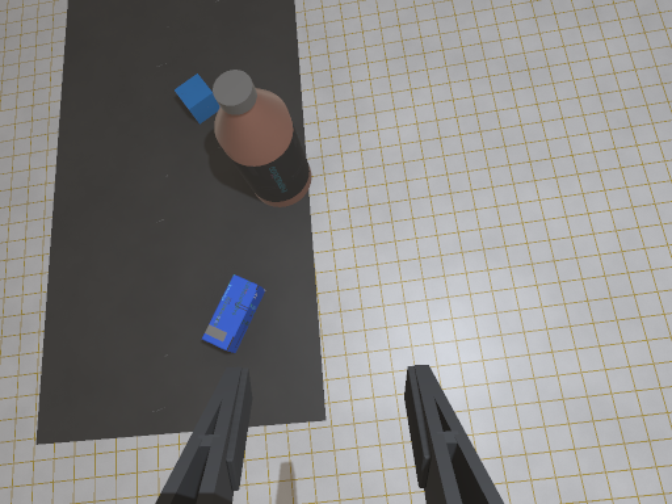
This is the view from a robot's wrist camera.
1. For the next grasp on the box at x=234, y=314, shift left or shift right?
left
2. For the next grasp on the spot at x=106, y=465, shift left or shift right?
left
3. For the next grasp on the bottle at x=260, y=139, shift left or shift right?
left
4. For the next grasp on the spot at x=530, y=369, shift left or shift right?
right
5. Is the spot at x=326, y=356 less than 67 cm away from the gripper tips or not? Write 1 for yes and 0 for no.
1
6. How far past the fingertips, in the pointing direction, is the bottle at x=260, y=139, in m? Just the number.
0.302
